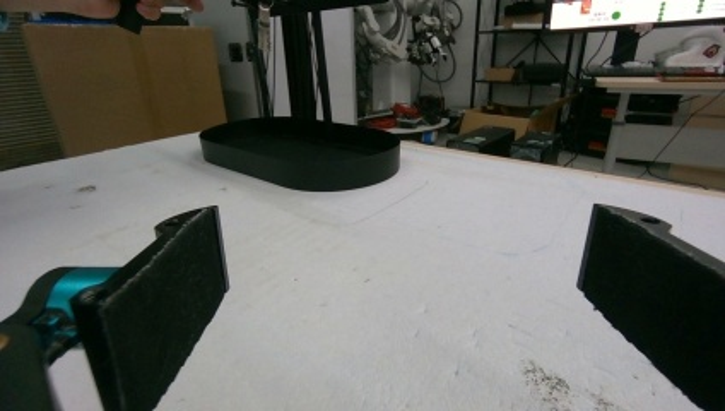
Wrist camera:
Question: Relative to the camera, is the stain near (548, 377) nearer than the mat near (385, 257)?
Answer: Yep.

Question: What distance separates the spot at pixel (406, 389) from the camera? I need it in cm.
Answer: The depth is 15.7 cm.

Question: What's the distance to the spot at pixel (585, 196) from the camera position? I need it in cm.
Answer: It's about 33.0 cm away.

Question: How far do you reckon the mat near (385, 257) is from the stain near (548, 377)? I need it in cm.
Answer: Just about 12.0 cm.

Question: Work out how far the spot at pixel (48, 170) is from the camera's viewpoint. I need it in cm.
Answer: Close to 47.2 cm.

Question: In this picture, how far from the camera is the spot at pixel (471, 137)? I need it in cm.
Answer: 171.8 cm or so.

